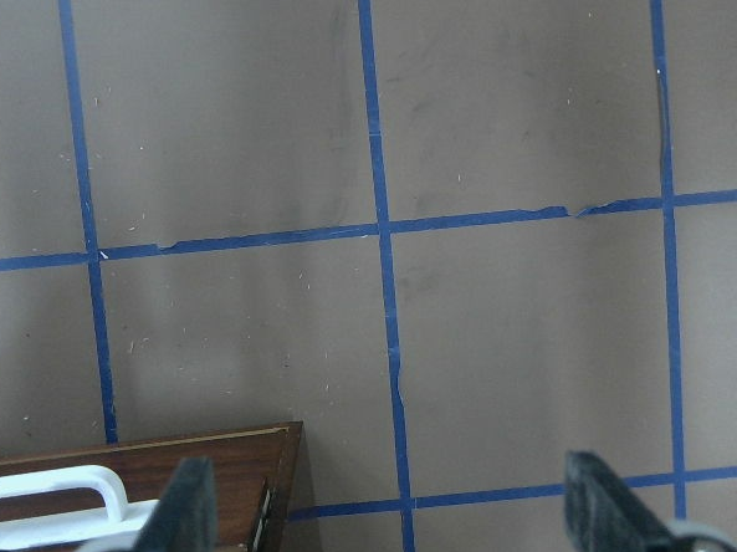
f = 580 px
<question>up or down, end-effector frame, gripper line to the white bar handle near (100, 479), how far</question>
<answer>10.2 cm down</answer>
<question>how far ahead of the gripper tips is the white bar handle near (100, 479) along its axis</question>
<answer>19.4 cm</answer>
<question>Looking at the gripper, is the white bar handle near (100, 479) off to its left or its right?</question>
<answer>left</answer>
